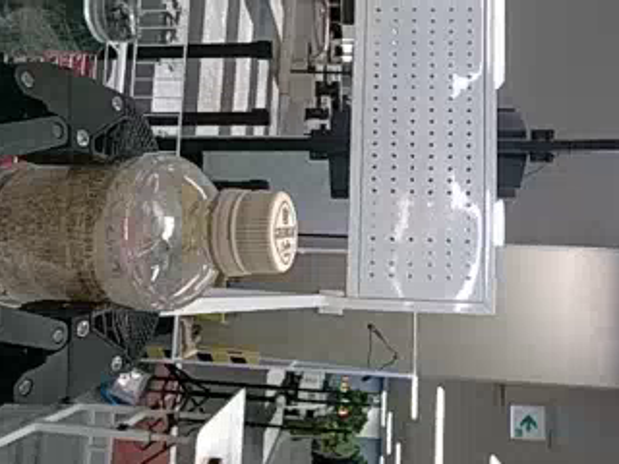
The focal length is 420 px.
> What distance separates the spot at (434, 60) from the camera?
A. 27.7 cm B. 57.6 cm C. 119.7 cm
B
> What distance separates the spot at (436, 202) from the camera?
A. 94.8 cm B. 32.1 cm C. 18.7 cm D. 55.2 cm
D
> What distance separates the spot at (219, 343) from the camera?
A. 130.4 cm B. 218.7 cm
B
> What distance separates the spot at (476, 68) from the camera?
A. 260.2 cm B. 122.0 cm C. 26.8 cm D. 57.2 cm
D
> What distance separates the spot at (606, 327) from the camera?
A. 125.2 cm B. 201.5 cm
B
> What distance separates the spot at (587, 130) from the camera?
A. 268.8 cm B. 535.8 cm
A
